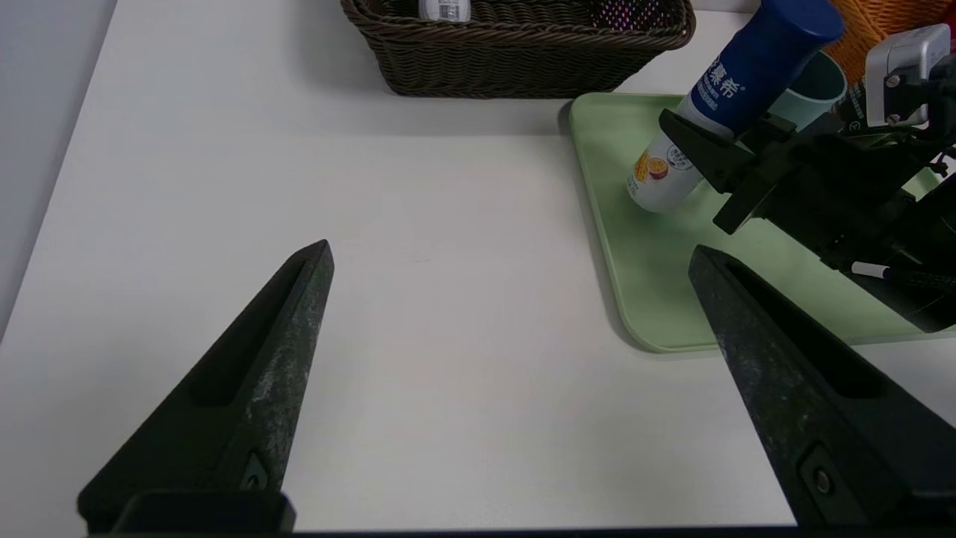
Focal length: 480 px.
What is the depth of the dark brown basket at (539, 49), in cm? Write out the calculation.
Actual size ≈ 25.3 cm
Opposite edges: (372, 48), (674, 48)
Apparent size = 674 - 372 = 302 px
Depth = focal length · actual size / apparent size = 480 · 25.3 / 302 = 40.2 cm
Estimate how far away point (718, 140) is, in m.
0.322
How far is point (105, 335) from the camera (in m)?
0.322
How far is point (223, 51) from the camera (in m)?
0.458
